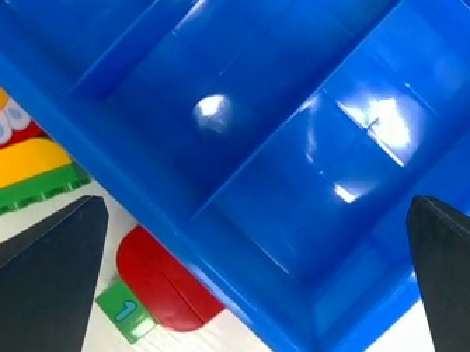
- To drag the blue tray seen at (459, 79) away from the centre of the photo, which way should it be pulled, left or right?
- right
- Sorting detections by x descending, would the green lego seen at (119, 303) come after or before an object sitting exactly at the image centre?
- after
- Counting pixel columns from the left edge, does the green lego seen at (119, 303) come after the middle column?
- no
